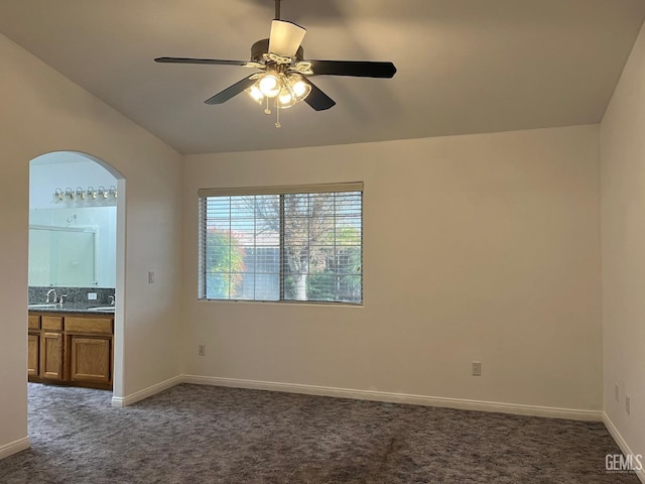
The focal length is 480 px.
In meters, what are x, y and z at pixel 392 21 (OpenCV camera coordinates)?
(0.40, -1.25, 2.74)

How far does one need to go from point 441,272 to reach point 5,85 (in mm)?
3471

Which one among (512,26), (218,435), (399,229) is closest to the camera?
(512,26)

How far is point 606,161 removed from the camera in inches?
141

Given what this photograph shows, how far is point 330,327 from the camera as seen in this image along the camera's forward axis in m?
4.46

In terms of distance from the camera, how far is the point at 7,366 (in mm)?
3107

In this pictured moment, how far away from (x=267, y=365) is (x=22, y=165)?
267 centimetres

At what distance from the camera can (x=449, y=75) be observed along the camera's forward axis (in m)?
3.29

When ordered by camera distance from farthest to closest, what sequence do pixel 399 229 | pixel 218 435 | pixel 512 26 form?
pixel 399 229 → pixel 218 435 → pixel 512 26

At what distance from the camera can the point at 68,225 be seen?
563cm

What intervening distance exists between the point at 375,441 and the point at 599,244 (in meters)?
2.29

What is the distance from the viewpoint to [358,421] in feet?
12.3

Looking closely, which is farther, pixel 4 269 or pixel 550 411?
pixel 550 411

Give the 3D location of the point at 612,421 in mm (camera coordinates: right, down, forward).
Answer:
(2082, 1293, 3471)

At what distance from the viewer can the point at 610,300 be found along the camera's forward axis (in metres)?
3.51

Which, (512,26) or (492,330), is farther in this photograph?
(492,330)

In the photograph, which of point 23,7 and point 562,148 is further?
point 562,148

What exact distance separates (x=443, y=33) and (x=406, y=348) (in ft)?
8.41

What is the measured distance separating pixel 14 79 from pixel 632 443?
4.56 metres

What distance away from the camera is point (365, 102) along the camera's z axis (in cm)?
370

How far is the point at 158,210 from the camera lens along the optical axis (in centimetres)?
461

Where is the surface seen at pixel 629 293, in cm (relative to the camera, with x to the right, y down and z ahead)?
(191, 32, 300)

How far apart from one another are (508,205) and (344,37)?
1989 mm
